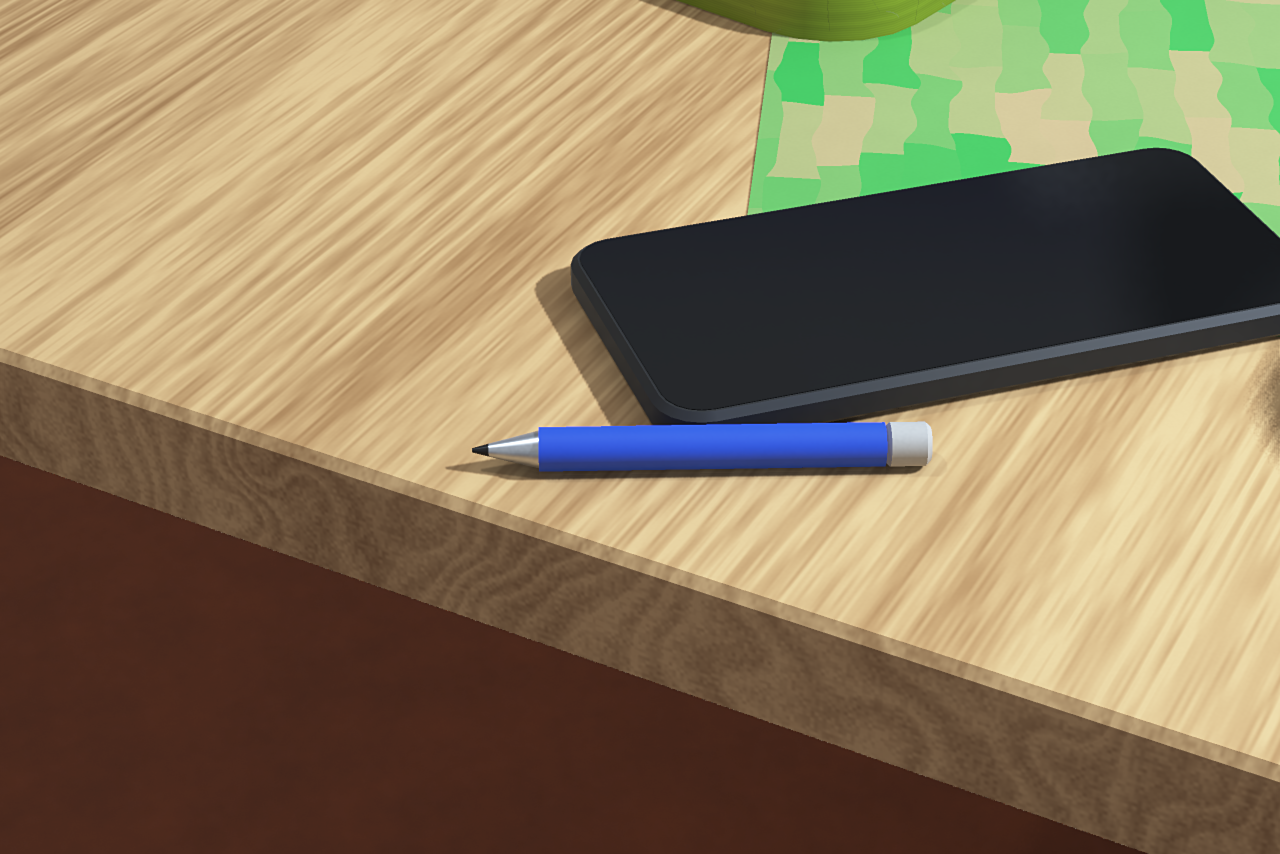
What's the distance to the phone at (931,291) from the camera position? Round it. 54 centimeters
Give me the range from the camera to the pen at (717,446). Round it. 49 centimeters
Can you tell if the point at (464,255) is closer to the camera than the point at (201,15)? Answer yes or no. yes
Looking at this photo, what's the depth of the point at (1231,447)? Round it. 51 centimeters
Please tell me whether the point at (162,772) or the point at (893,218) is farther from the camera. the point at (162,772)
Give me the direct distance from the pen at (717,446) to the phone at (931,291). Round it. 7 centimeters
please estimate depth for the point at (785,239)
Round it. 56 centimeters
